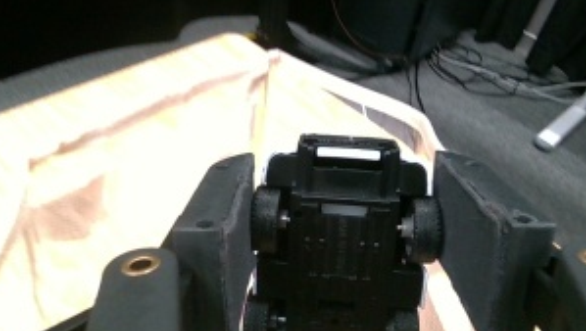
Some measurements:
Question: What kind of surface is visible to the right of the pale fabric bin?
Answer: Grey carpeted floor

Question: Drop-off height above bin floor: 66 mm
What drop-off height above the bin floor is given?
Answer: The given drop-off height above the bin floor is 66 mm.

Question: Could you estimate how far the small black toy car seen at (338,263) is from the camera in centimeters?
Answer: 9.5

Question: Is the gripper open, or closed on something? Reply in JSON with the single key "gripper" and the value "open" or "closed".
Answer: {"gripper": "closed"}

Question: Which one is closer to the lens, the spot at (461,163) or the spot at (0,204), in this image?
Answer: spot at (461,163)

Question: Need depth of the spot at (330,14) from the camera. Measure in centimeters.
Answer: 155.3

Question: Find the depth of the spot at (394,234). Measure in centimeters.
Answer: 9.2

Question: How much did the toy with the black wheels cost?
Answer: The photo can't show how much the toy cost.

